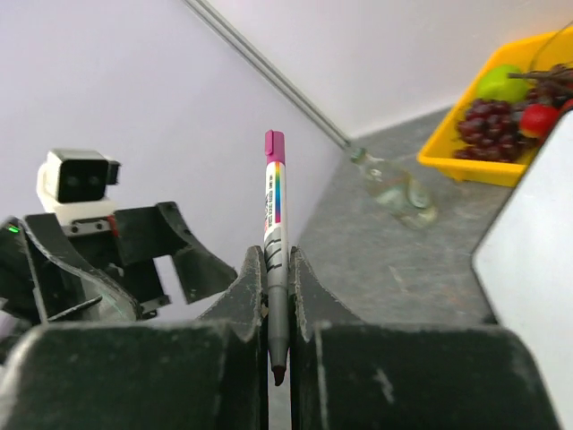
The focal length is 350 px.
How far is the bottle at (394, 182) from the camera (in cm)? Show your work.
Actual size: about 6.1 cm
Edge pixels: (378, 201), (405, 170)
Size in the image = sqrt((405 - 378)^2 + (201 - 170)^2) = 41 px
Depth = focal length * actual size / size in the image = 350 * 6.1 / 41 = 52.1 cm
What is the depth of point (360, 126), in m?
0.95
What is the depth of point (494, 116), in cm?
49.7
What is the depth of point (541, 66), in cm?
54.0
